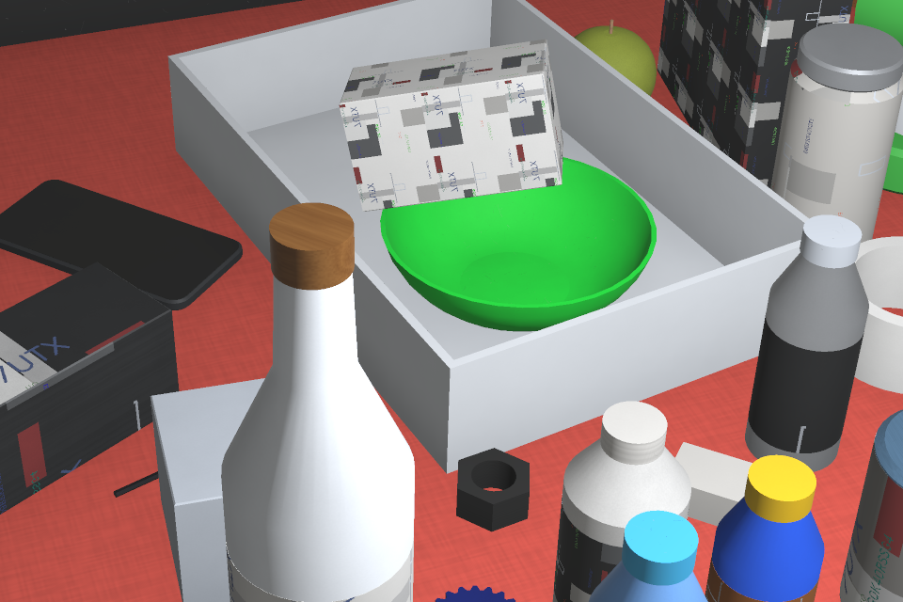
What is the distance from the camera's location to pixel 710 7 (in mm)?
1175

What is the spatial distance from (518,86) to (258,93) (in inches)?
10.58

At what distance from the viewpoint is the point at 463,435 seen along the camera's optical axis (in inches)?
36.71

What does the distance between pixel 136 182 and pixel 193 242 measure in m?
0.10

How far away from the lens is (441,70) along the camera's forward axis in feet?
3.40

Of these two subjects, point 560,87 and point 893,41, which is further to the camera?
point 560,87

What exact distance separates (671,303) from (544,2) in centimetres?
50.2

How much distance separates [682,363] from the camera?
3.276 ft

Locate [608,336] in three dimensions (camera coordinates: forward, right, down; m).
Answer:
(0.950, 0.087, 0.020)

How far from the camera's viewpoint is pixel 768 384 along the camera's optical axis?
92.8cm

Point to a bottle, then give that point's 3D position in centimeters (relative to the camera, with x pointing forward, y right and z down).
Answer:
(768, 538), at (75.5, 14.0, 10.5)

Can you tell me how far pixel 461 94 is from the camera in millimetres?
1008

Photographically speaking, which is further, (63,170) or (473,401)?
(63,170)

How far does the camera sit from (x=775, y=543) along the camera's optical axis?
755 mm

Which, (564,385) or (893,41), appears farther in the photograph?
(893,41)

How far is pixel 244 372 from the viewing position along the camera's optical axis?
39.67 inches

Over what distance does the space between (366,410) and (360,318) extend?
34.8 cm

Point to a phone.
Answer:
[117,242]

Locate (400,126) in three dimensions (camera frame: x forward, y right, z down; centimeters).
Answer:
(102.0, -3.1, -10.4)
